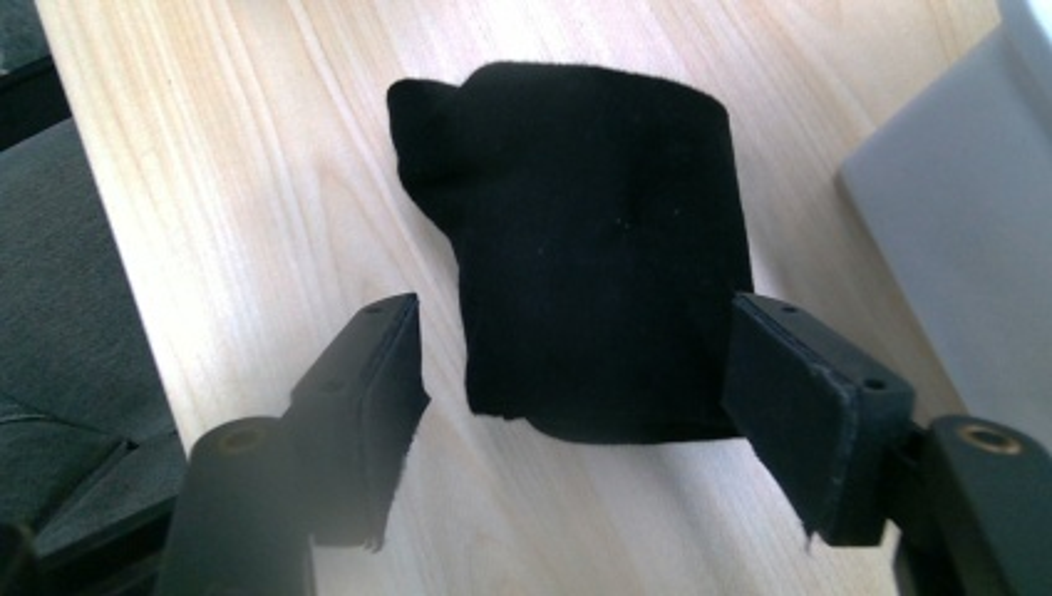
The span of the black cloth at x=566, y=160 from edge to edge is 8.0 centimetres.
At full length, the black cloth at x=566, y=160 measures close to 11.3 centimetres.
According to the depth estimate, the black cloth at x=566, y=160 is 15.6 centimetres from the camera.
